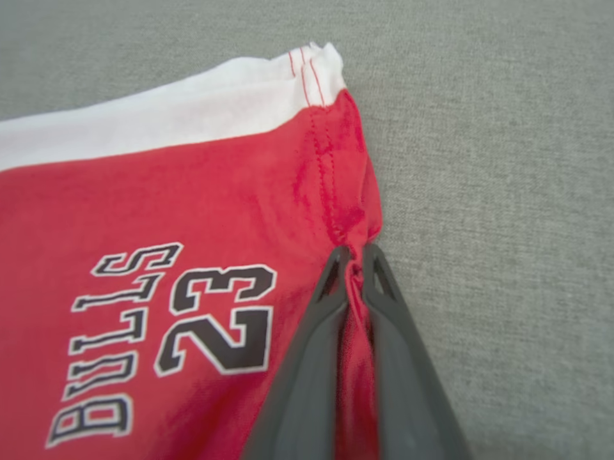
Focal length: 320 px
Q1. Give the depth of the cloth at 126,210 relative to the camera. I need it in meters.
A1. 0.119 m

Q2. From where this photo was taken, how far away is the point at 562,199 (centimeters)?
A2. 10.1 cm

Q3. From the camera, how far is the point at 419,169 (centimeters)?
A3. 11.5 cm

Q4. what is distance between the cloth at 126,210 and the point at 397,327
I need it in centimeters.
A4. 10.2 cm

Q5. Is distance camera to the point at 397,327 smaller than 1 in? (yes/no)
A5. no

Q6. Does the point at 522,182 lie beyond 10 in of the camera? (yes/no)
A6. no

